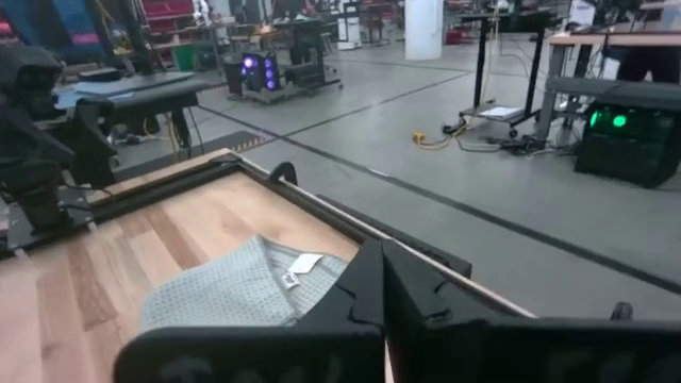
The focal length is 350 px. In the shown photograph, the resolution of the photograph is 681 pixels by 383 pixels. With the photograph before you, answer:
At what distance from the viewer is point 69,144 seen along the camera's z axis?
0.470 metres

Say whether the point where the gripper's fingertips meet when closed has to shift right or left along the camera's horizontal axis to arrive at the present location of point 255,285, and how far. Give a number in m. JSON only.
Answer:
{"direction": "left", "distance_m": 0.121}

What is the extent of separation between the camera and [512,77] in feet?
14.490

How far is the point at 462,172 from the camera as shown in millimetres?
2581

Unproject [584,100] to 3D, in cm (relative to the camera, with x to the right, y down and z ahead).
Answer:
(185.4, -71.1, 260.4)

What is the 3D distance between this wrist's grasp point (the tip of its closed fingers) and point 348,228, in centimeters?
45.4

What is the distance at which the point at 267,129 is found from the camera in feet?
12.749

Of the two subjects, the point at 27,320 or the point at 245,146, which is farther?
the point at 245,146

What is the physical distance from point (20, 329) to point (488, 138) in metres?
3.207

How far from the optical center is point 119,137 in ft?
11.933

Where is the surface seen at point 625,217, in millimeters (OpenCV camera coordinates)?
(1587, 132, 1909)

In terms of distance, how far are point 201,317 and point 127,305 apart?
0.410ft

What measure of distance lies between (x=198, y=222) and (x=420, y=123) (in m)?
3.215

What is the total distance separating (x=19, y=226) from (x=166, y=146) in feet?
10.412

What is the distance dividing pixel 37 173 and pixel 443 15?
620.9 cm

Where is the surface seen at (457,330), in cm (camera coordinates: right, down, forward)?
(1.8, 2.2, 5.4)

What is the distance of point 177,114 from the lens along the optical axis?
1417mm

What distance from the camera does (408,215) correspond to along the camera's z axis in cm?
215.9

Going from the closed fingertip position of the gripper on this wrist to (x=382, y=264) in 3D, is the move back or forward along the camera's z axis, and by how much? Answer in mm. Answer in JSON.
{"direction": "back", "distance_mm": 22}

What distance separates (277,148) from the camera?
11.076 feet

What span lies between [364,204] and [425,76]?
361.6 centimetres

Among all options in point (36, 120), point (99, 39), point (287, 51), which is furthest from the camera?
point (287, 51)

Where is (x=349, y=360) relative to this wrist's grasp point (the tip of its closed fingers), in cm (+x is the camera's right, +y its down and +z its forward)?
(-1.0, -0.1, -7.4)

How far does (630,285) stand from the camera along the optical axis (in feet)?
4.887

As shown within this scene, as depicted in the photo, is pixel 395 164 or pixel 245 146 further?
pixel 245 146

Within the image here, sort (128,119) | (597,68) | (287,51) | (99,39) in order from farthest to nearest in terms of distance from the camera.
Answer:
(287,51) → (597,68) → (128,119) → (99,39)

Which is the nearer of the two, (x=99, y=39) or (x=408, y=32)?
(x=99, y=39)
